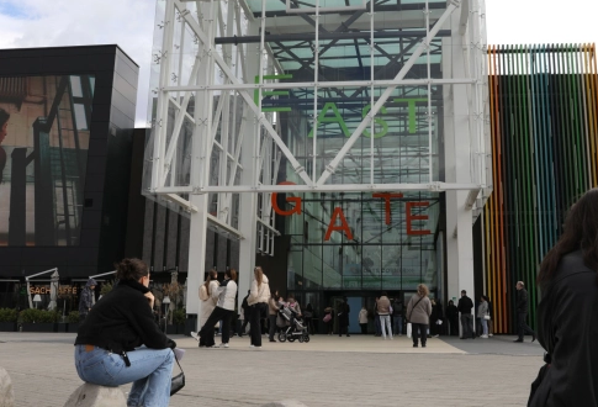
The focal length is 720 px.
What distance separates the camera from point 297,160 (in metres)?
22.1

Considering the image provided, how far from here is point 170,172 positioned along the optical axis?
22.4 metres

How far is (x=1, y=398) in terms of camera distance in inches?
277

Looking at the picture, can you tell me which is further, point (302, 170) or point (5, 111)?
point (5, 111)

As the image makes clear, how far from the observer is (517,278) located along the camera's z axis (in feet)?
105

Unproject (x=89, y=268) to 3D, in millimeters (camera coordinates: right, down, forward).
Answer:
(-10941, 3384, 37728)

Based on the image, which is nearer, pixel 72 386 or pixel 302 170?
pixel 72 386

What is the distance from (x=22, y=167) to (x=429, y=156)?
25.5 metres

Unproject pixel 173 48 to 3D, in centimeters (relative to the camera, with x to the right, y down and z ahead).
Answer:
(-401, -494, 2311)

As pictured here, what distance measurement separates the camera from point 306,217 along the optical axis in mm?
35806

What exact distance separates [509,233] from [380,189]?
14.0m

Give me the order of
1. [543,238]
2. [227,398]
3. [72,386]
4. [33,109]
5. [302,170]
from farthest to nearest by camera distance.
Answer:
[33,109], [543,238], [302,170], [72,386], [227,398]

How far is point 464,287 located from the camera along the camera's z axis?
22.9 meters

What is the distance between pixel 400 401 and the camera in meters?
7.84

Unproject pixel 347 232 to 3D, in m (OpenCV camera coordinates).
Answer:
(2.37, 1.43, 35.39)

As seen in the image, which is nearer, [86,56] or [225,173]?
[225,173]

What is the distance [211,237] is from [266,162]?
14156 mm

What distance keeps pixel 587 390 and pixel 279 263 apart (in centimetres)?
3275

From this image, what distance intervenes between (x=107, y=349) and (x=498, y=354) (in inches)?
464

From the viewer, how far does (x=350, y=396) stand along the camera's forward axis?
8.28 metres

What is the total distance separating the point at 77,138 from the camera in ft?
129

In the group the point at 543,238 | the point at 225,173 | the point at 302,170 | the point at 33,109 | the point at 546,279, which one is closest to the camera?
the point at 546,279

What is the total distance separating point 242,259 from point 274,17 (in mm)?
9552
